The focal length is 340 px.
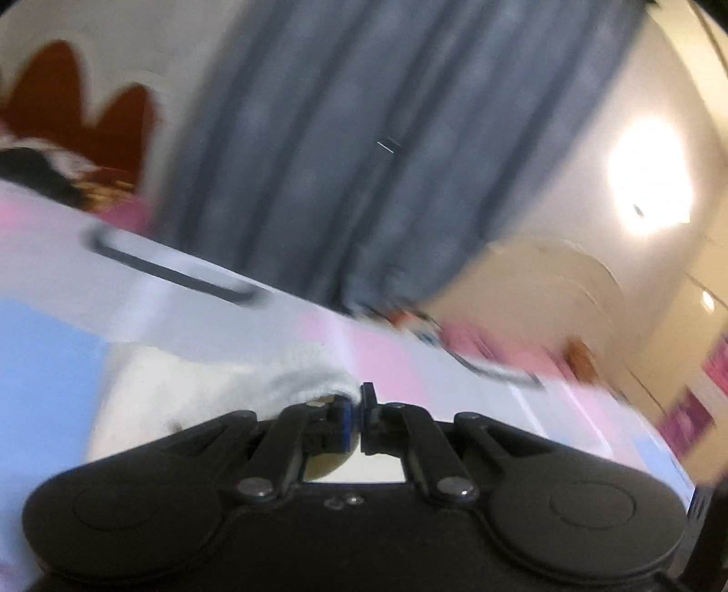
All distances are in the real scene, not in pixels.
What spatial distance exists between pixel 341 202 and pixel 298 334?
94.1 centimetres

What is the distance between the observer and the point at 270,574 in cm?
3.8

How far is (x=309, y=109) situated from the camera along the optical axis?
3.294 ft

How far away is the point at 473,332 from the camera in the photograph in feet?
5.12

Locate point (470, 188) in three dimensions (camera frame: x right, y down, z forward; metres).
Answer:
(0.441, -0.472, 1.219)

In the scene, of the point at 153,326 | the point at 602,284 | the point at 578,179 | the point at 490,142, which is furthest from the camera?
the point at 602,284

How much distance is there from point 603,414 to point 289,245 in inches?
45.56

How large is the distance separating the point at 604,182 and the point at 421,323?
1244mm

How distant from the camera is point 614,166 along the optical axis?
50.54 inches

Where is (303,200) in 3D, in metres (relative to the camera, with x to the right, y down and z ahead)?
(-0.195, -0.395, 1.176)

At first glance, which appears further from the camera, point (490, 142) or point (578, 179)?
point (578, 179)

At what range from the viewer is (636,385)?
203.1 cm

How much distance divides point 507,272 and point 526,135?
2.098 feet

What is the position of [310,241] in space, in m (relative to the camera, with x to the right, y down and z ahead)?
(-0.177, -0.261, 1.273)

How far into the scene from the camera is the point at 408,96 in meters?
1.05

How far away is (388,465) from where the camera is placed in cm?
27.4

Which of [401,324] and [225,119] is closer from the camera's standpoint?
[225,119]

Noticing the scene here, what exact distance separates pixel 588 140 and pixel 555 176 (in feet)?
0.97

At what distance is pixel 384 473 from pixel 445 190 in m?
1.14

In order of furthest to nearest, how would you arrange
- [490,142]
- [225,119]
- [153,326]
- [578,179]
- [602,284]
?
[602,284]
[578,179]
[490,142]
[225,119]
[153,326]

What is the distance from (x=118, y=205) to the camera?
0.95m

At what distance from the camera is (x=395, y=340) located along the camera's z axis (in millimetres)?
485

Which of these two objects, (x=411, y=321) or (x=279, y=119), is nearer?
(x=279, y=119)
